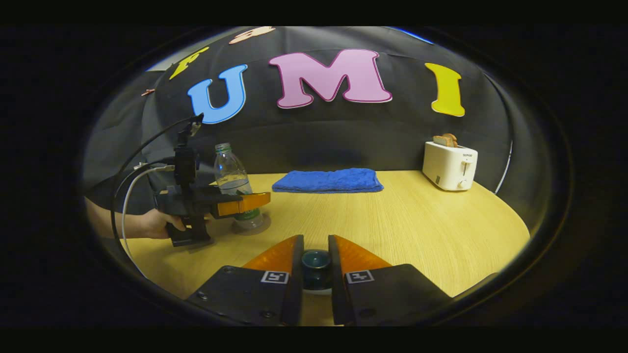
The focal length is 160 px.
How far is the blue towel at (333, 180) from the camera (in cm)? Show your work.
True span ≈ 37.9 cm
Opposite edges: (275, 182), (377, 179)
Span in pixels = √((377 − 275)² + (182 − 179)²) = 102 px
Distance from the camera = focal length × true span ÷ span in pixels = 160 × 37.9 ÷ 102 = 59.5 cm
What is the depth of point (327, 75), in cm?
45.4
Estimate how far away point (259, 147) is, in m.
0.662
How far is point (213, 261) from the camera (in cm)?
23.5
